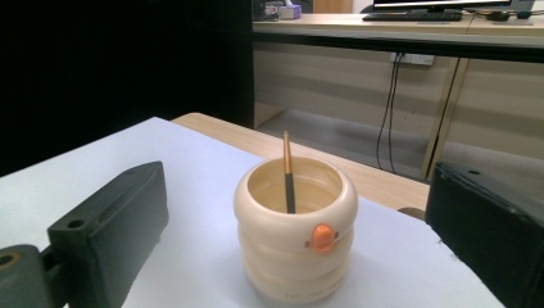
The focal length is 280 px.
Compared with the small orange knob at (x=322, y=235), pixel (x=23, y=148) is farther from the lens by six hundred fifty-eight millimetres.
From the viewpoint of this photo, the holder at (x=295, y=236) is one hundred ninety-three millimetres away.
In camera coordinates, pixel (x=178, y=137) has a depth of five hundred twenty-seven millimetres.
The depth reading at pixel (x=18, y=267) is fifty-one millimetres.
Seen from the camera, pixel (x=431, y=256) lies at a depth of two hundred seventy-six millimetres.
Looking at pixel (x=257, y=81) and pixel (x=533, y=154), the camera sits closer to pixel (x=533, y=154).
